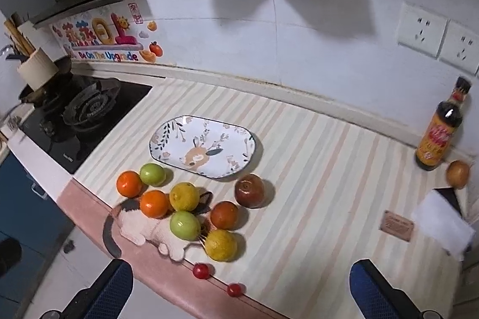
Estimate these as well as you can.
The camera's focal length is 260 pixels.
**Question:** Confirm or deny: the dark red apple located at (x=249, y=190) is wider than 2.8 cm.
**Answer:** Yep

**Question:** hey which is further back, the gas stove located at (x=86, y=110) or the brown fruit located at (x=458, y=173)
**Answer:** The more distant is the gas stove.

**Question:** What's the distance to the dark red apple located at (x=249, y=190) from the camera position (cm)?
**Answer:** It's about 49.5 cm away.

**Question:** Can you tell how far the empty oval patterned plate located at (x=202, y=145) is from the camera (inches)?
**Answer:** 24.9 in or so.

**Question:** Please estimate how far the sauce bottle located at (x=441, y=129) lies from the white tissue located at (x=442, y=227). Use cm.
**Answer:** Around 20.1 cm.

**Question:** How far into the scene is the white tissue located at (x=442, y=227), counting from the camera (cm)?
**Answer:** I'd estimate 42.5 cm.

